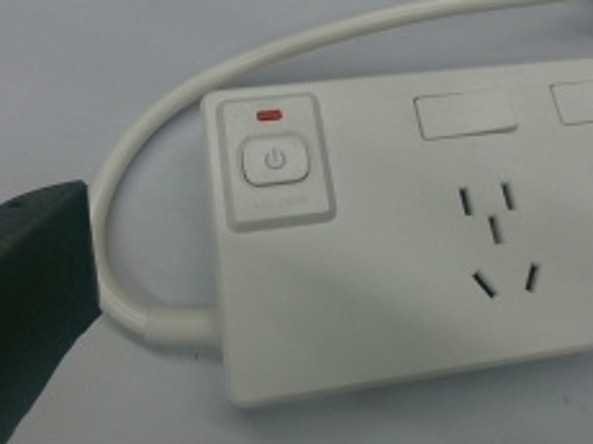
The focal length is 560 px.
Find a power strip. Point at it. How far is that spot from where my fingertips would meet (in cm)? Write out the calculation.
Where the fingertips would meet: pixel (356, 196), depth ≈ 11.2 cm
Power strip: pixel (432, 196), depth ≈ 15.6 cm
Forward = object depth − fingertip depth = 15.6 − 11.2 = 4.4 cm
Right of the fingertips ≈ 2.5 cm
Down from the fingertips ≈ 0.3 cm
Total distance = √(forward² + right² + down²) = √(4.4² + 2.5² + 0.3²) = 5.1 cm
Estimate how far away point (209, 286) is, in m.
0.165
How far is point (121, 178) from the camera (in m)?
0.172
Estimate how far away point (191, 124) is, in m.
0.183
